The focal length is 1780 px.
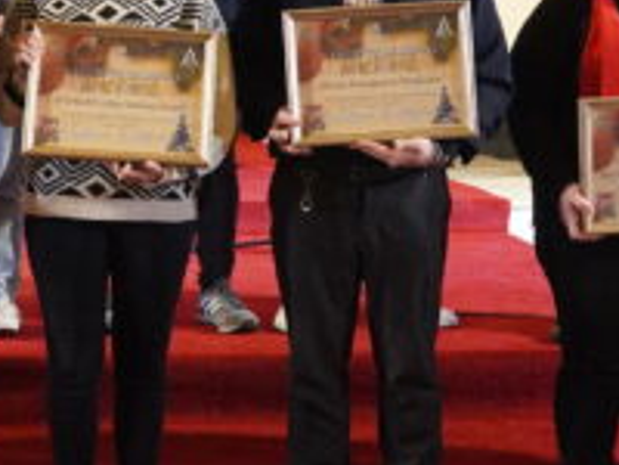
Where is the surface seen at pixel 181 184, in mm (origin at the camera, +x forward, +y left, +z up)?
(3868, 280, 104)

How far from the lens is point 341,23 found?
12.5 feet

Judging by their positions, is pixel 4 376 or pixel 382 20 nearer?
pixel 382 20

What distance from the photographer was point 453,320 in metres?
5.20

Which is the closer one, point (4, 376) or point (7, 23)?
point (7, 23)

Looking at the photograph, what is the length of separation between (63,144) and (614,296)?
1.32 m

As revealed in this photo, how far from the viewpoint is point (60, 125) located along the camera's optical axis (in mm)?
3706

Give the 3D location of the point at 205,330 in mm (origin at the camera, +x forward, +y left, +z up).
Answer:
(5080, 296, -277)

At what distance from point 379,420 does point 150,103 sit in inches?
44.9

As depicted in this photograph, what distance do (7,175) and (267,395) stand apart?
921 mm

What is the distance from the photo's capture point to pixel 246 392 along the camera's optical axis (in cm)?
481

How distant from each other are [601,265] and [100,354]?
1.16 m

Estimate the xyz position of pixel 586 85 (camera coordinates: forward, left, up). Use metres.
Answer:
(4.13, -0.63, 0.34)

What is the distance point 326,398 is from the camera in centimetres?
410

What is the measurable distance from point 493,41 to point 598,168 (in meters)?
0.37

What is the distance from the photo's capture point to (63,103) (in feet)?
12.2

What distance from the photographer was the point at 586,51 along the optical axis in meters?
4.13

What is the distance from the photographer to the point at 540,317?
5420 millimetres

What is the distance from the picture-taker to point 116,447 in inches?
162

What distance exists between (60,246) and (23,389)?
1008mm
